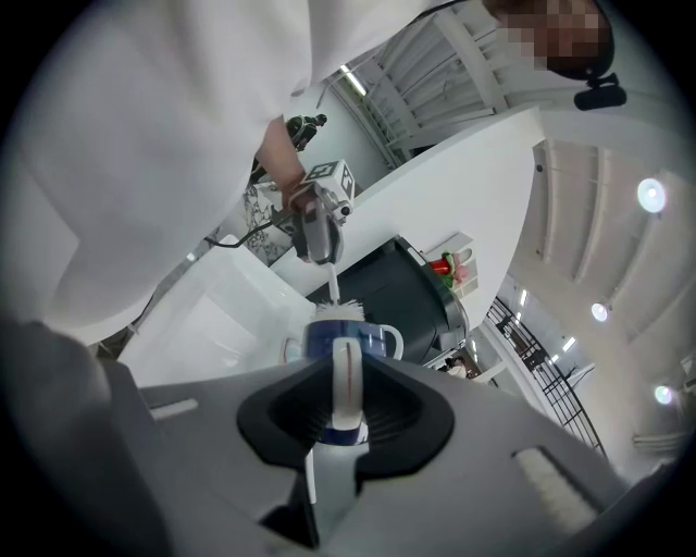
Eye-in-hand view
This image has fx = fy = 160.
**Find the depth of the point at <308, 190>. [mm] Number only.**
251

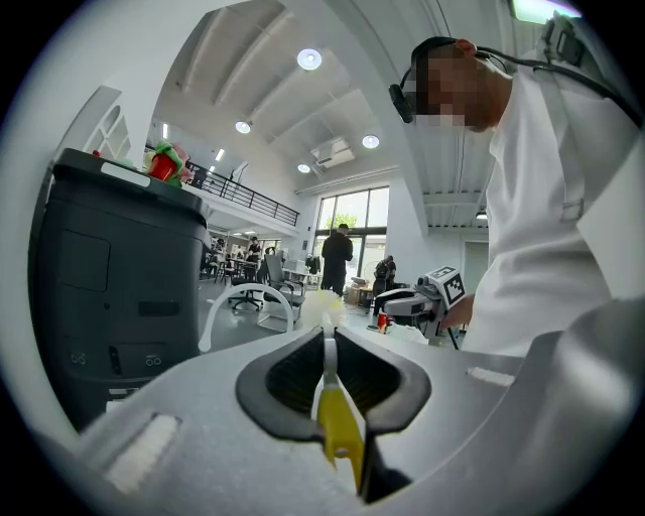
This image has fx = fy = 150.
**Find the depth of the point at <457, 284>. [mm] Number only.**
257

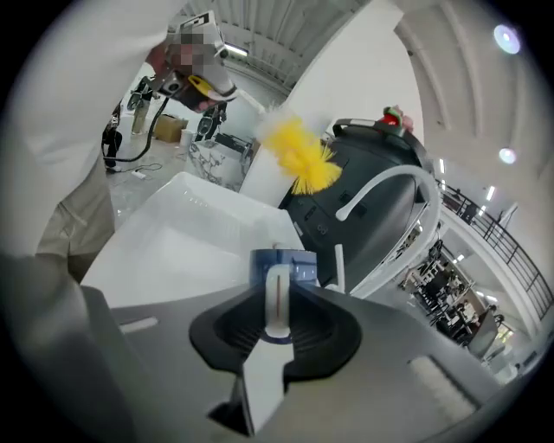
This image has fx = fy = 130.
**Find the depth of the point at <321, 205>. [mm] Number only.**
577

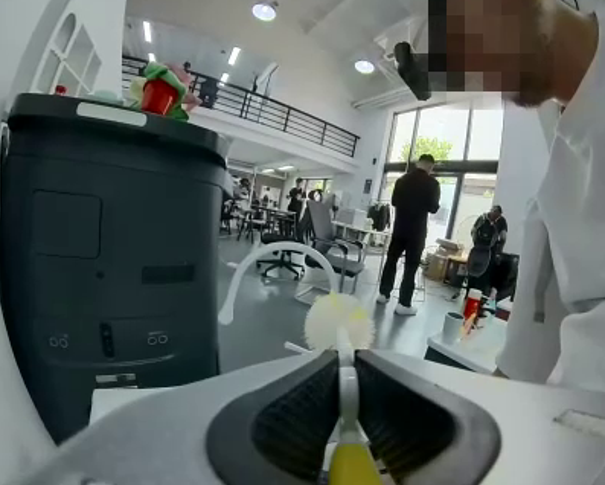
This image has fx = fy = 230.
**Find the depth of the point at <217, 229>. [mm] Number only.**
596

